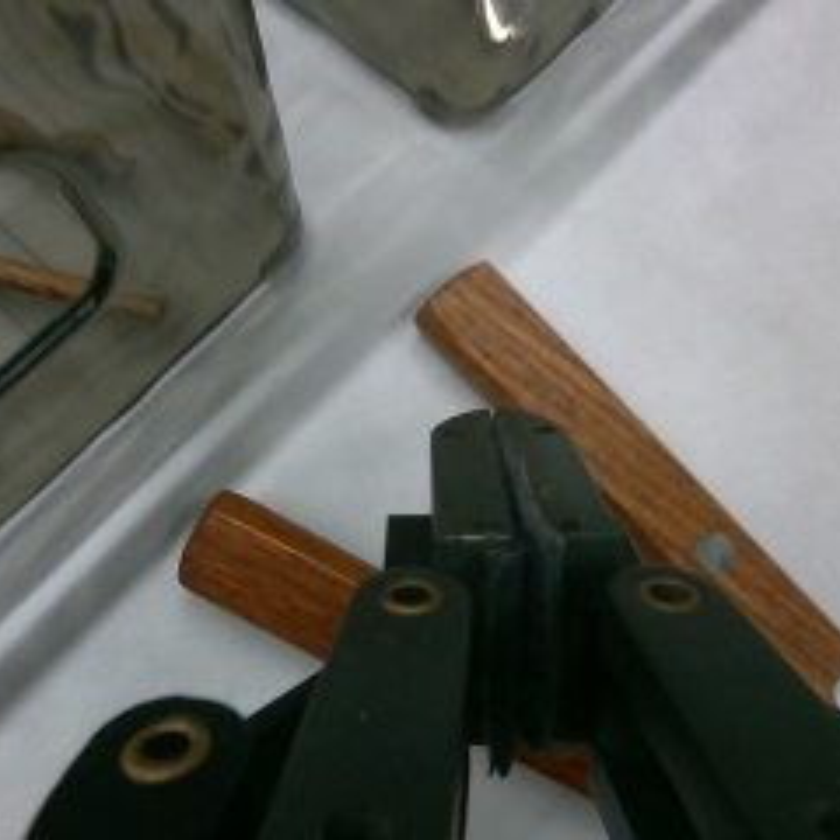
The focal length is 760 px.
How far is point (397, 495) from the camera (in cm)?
12.8
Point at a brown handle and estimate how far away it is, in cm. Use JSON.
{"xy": [484, 323], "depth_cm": 12.8}
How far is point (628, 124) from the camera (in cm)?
15.2
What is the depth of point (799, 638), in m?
0.109
